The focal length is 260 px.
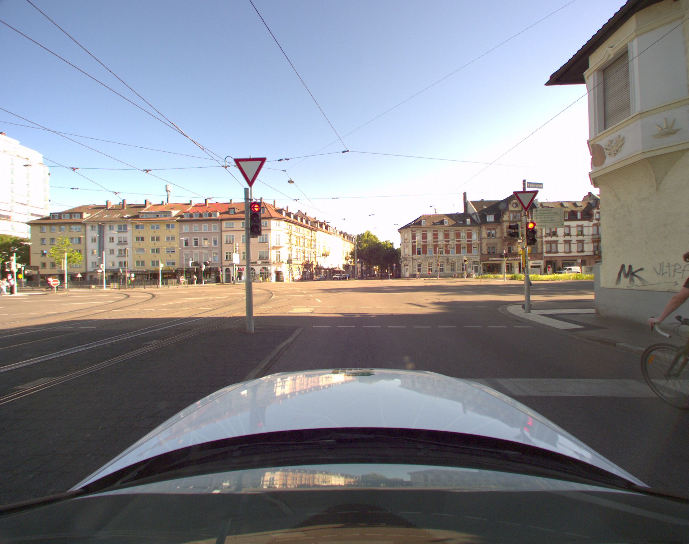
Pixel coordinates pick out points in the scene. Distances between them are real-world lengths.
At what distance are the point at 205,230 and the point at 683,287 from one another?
67.1 m

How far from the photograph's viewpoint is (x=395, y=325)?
7.17m

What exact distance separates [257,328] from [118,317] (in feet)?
20.1

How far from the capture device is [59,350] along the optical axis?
506cm

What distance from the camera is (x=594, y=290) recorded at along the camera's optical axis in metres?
7.65

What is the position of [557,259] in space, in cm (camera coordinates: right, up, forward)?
(4611, 237, 5708)

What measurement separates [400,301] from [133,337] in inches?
390

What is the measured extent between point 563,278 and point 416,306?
26841 mm

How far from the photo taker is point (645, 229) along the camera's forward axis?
6.41 meters

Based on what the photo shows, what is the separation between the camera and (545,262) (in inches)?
2240

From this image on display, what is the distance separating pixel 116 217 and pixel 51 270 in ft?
61.4

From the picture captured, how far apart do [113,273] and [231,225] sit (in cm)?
2948

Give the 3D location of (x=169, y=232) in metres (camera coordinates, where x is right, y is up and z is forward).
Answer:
(-40.65, 8.57, 58.44)

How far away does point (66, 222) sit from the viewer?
58.5 m

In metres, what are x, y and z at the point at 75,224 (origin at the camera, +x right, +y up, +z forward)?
(-62.37, 10.35, 58.81)

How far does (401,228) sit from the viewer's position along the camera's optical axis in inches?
2354

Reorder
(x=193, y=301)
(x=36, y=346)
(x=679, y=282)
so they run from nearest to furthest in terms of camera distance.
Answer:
(x=679, y=282) < (x=36, y=346) < (x=193, y=301)

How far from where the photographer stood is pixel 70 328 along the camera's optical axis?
7.13 metres

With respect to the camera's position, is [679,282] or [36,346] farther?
[36,346]

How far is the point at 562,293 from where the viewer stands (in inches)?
590

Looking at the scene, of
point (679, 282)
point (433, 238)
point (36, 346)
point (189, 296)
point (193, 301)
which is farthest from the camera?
point (433, 238)

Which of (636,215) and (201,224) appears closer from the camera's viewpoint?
(636,215)

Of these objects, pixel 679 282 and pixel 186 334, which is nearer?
pixel 679 282
